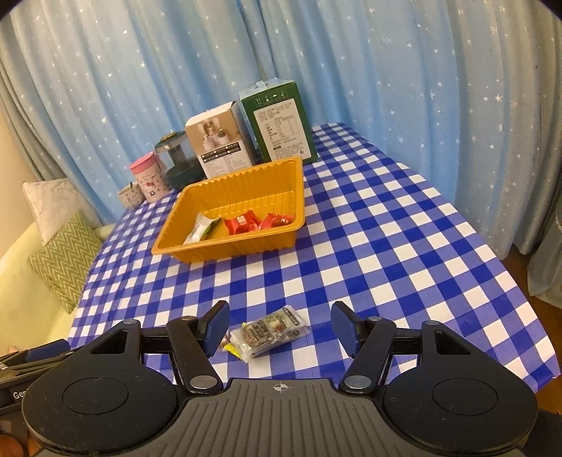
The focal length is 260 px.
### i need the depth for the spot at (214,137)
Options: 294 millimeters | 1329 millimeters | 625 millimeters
625 millimeters

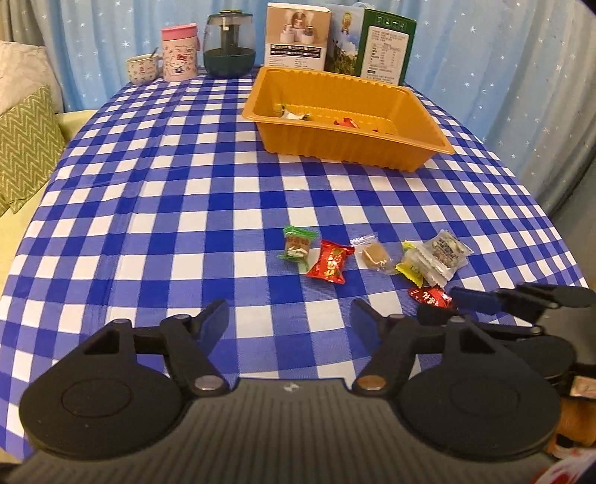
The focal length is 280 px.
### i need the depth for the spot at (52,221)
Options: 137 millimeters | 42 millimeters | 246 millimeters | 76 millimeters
246 millimeters

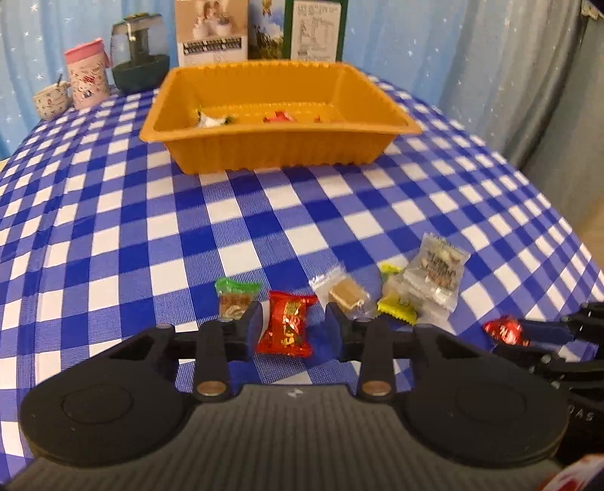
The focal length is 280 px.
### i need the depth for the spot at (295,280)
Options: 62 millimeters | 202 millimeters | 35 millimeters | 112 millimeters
202 millimeters

